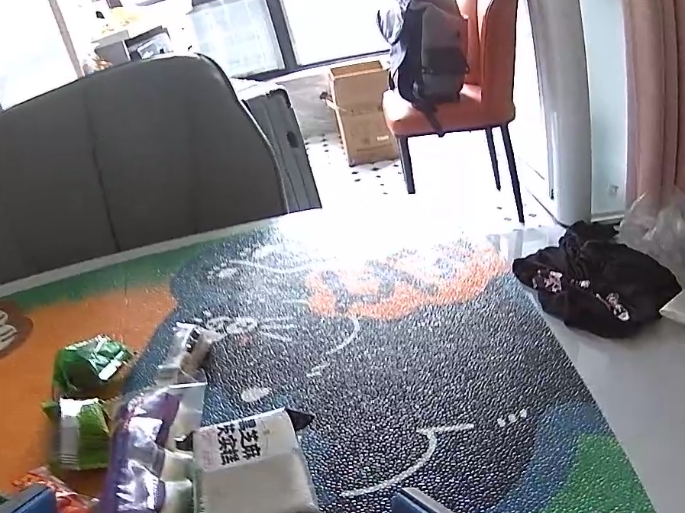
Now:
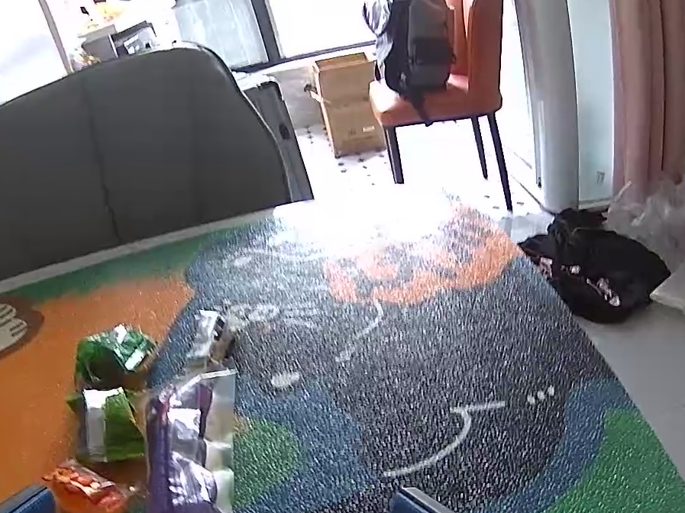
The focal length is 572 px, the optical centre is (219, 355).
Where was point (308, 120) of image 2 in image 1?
[324, 128]
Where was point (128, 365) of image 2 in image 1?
[102, 375]
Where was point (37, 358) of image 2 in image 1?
[23, 364]
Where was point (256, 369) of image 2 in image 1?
[227, 382]
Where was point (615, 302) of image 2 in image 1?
[625, 317]
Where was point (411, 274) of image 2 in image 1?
[392, 289]
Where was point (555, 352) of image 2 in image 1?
[532, 373]
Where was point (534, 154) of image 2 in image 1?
[547, 166]
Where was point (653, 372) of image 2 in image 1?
[660, 388]
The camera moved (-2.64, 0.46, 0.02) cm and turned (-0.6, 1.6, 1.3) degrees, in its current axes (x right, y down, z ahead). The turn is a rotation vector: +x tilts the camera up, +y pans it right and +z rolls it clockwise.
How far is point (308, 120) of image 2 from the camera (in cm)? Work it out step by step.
In image 1: (324, 128)
Lens distortion: too large to triangulate
Depth by eye ≈ 282.9 cm
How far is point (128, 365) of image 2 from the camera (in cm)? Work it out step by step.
In image 1: (102, 375)
Lens distortion: small
With the camera's turn undone = (102, 375) rotated by (0.6, -1.6, -1.3) degrees = (86, 372)
Parallax in x = 86 - 128 = -42 px
Pixels from centre = 86 - 219 = -133 px
Depth = (focal length · move right - pixels from centre · move ahead) / parallax = (572 · (-2.64) - (-133) · 0.02) / (-42) = (-1510.08 - (-2.66)) / (-42) = -1507.42 / (-42) = 35.9 cm
